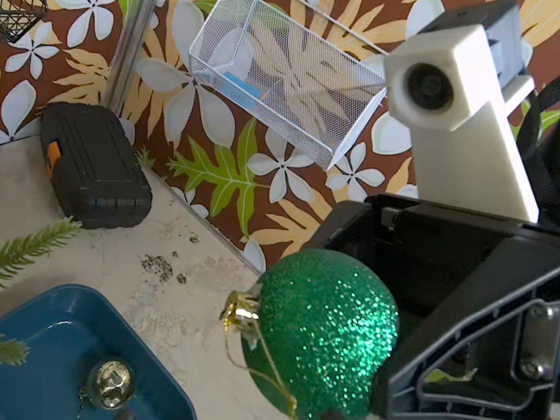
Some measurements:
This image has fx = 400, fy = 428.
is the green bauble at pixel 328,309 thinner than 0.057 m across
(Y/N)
Y
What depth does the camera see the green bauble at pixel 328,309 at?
Somewhere near 0.126 m.
